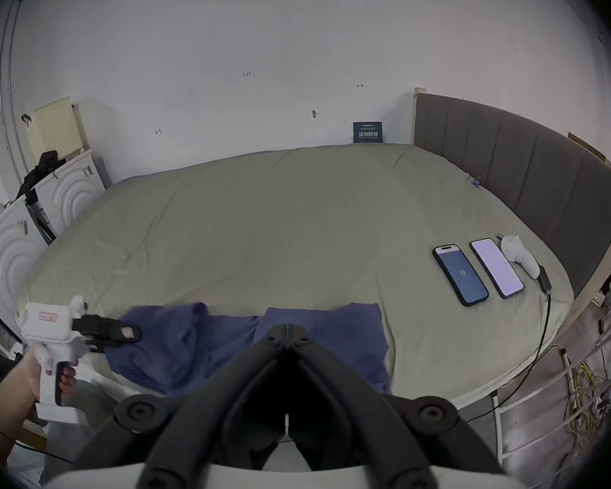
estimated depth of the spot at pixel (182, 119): 98.1 cm
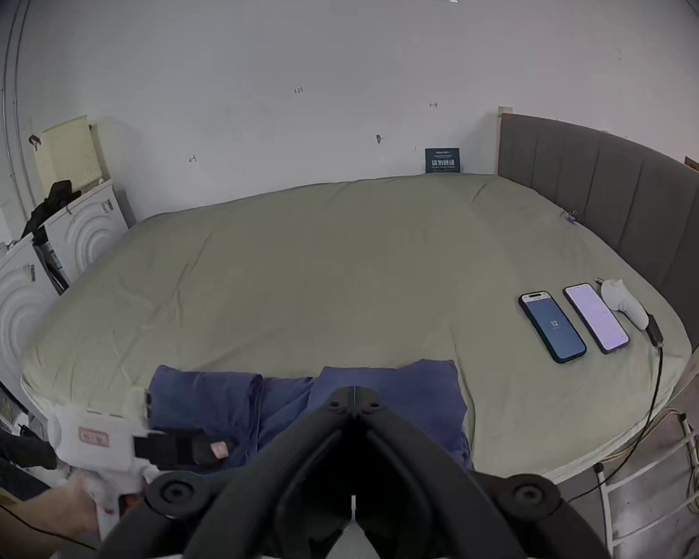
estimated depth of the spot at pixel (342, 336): 39.4 cm
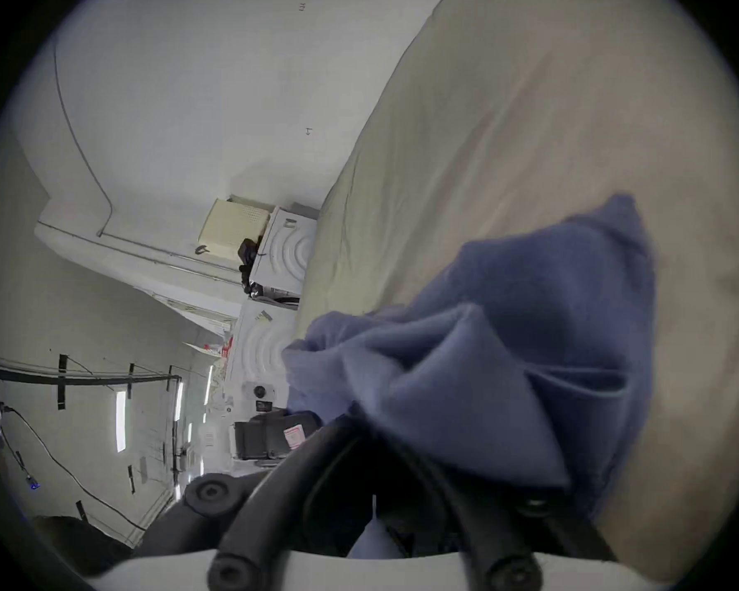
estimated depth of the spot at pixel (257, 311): 124.6 cm
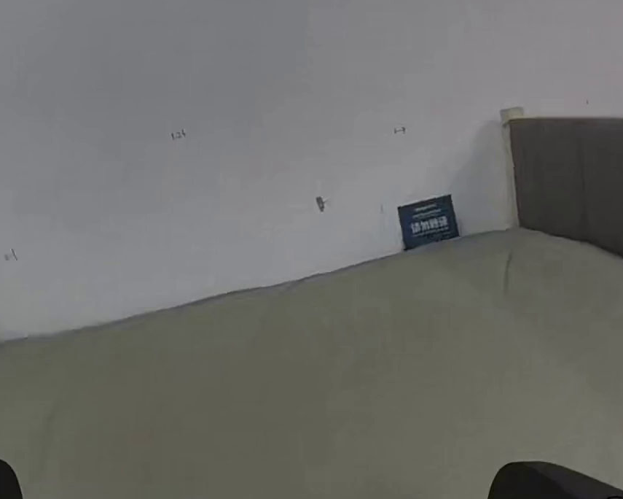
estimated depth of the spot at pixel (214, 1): 100.1 cm
